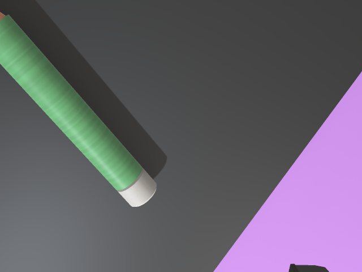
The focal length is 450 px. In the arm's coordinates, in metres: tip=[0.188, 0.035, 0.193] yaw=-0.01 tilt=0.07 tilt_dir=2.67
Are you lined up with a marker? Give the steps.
Marker: pixel (60, 101)
Where the gripper would land: (149, 108)
Gap right in the picture: about -0.037 m
Gap up in the picture: about 0.009 m
Picture right, in the arm's axes = (cos(yaw), sin(yaw)) = (cos(-0.01), sin(-0.01)) = (1.000, -0.010)
Picture up, in the arm's axes = (-sin(yaw), cos(yaw)) = (0.010, 1.000)
Move = gap right * picture right + gap up * picture up = -0.037 * (1.000, -0.010) + 0.009 * (0.010, 1.000) = (-0.037, 0.009) m
Target = tip + move = (0.188, 0.035) + (-0.037, 0.009) = (0.151, 0.044) m
Length of the move = sqrt((-0.037)^2 + 0.009^2) = 0.038 m
Lined up (within 0.02 m)? 0.038 >= 0.02, so no
